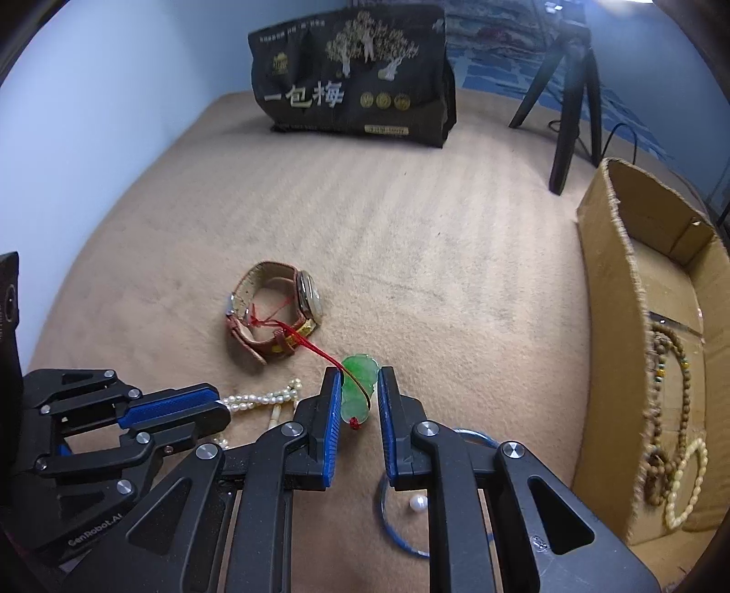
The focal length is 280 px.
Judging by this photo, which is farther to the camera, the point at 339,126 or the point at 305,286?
the point at 339,126

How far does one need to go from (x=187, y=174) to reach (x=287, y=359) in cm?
30.9

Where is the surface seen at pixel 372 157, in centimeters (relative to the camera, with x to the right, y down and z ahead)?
(1.3, -13.7, 23.9)

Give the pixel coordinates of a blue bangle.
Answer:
(388, 516)

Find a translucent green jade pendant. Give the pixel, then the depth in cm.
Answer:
(354, 392), 11.8 cm

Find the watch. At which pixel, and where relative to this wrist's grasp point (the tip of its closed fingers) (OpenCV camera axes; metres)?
(274, 315), offset (-0.054, -0.029, 0.040)

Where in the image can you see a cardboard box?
(607, 283)

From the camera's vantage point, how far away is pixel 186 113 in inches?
14.98

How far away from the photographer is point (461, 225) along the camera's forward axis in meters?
0.183

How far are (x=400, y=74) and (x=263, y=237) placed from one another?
0.193 meters

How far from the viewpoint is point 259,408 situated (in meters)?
0.141

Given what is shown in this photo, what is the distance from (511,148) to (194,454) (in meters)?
0.337

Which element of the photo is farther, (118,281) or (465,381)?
(118,281)

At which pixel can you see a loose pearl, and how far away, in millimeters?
(418, 504), 102 millimeters

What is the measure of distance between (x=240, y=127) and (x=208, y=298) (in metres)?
0.311

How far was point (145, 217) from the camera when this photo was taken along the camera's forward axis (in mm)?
265

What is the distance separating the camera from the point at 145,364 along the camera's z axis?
0.545 feet

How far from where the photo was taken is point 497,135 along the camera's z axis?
245mm

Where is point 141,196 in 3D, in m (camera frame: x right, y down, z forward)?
(-0.323, -0.158, 0.301)

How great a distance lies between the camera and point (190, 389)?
0.402ft

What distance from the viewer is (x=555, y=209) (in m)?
0.182

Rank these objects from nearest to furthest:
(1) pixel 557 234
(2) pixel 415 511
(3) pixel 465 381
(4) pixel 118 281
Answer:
(2) pixel 415 511, (3) pixel 465 381, (1) pixel 557 234, (4) pixel 118 281
